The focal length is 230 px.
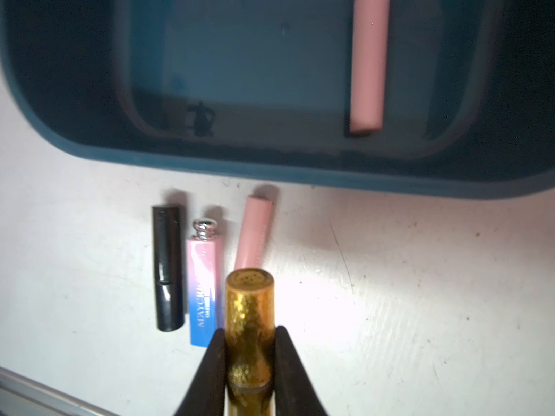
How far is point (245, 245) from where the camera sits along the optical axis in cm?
15.0

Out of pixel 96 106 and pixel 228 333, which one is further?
pixel 96 106

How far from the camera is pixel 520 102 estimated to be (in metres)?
0.12

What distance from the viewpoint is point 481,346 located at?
160 mm

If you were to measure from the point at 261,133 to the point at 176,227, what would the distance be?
0.08m

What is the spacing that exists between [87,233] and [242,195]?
130mm

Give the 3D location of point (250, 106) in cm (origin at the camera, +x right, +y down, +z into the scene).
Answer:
(-1.8, -6.2, 15.1)

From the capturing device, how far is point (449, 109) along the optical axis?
0.472ft

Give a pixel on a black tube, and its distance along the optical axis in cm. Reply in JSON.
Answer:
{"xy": [168, 268], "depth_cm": 15.2}

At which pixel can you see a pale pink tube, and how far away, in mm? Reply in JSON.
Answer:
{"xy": [254, 230], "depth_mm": 148}

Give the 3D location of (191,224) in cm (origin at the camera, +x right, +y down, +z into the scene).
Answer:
(-6.2, 1.1, 16.3)

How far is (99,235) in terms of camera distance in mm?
172

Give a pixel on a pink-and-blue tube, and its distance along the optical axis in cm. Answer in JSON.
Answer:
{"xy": [205, 288], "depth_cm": 15.0}

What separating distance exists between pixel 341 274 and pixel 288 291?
0.04m

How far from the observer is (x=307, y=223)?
0.517ft

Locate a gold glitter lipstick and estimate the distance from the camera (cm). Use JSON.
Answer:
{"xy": [249, 299], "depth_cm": 7.4}

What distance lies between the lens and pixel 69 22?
115mm

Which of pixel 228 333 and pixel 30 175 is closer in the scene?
pixel 228 333

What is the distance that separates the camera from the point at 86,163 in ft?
0.54

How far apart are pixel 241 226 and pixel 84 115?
4.13 inches

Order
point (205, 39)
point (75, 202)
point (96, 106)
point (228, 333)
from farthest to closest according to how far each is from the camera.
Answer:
point (75, 202) → point (205, 39) → point (96, 106) → point (228, 333)
